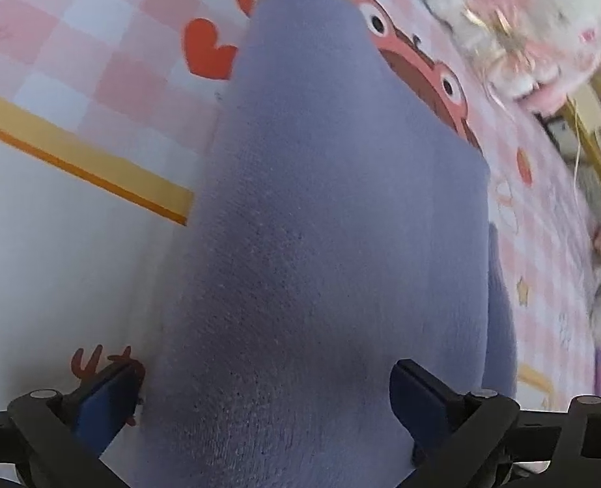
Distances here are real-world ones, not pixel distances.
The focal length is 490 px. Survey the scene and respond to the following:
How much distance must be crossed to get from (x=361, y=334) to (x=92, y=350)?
0.087m

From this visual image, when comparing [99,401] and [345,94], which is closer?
[99,401]

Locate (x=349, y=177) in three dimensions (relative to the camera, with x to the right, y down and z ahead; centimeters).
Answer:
(1.7, -2.2, 16.5)

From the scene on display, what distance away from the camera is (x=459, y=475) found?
0.227 ft

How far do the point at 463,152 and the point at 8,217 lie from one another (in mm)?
207

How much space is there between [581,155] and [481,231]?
1.594 feet

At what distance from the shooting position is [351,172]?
0.166 m

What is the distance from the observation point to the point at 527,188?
44.0 cm

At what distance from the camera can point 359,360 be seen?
147mm

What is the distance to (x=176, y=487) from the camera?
0.113 meters

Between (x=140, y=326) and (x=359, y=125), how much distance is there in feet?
0.355

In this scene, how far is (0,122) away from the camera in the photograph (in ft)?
0.450

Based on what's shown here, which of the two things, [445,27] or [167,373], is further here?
[445,27]

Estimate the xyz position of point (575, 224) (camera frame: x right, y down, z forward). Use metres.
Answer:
(0.353, -0.026, 0.554)

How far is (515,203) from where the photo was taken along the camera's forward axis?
409 millimetres

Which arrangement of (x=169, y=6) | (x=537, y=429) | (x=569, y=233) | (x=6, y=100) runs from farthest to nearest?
(x=569, y=233)
(x=169, y=6)
(x=6, y=100)
(x=537, y=429)

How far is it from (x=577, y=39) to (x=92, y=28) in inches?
15.00

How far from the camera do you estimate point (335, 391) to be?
137 millimetres

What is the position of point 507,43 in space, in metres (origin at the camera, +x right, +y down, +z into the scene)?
(0.185, -0.176, 0.377)

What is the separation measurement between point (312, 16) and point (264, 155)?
2.79 inches

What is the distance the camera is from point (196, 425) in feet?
0.383

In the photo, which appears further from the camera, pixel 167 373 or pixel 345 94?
pixel 345 94

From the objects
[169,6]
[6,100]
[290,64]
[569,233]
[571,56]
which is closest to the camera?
[6,100]
